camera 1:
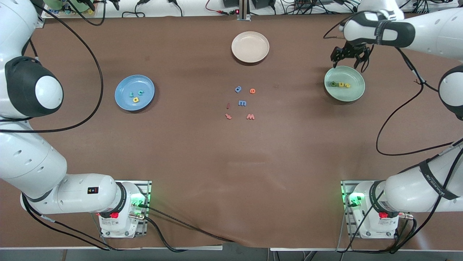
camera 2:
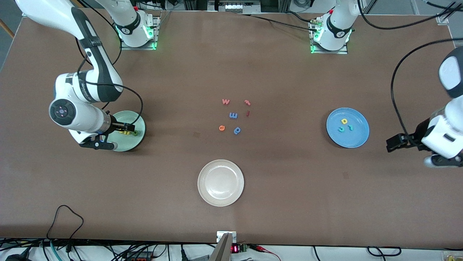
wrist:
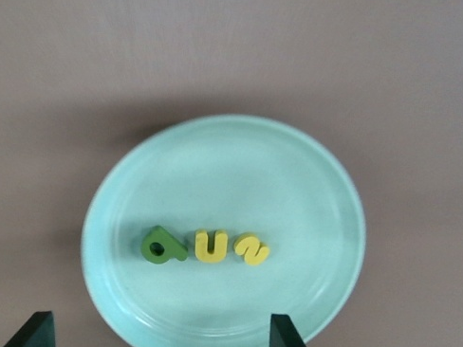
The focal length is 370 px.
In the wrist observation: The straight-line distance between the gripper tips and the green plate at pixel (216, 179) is 5 inches.
